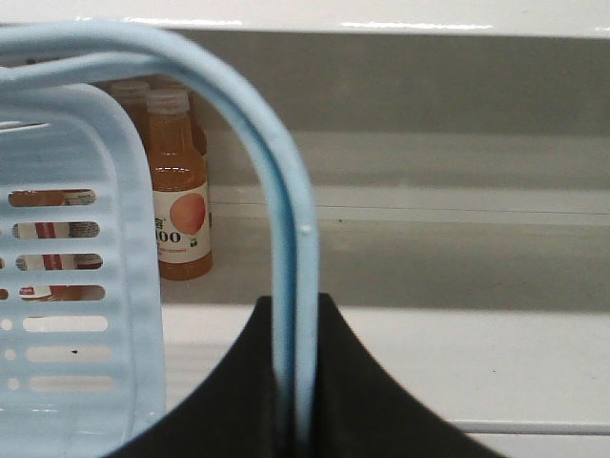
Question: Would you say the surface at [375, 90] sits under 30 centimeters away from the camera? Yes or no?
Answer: no

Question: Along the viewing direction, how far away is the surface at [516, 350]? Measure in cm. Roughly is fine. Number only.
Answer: 42

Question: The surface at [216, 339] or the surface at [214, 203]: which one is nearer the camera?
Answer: surface at [216, 339]

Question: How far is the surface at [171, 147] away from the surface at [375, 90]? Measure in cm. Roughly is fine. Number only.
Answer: 26

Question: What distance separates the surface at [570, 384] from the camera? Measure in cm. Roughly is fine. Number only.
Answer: 39

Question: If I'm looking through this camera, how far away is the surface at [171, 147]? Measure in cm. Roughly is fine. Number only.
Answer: 45

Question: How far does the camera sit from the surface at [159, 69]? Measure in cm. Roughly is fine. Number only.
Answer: 10

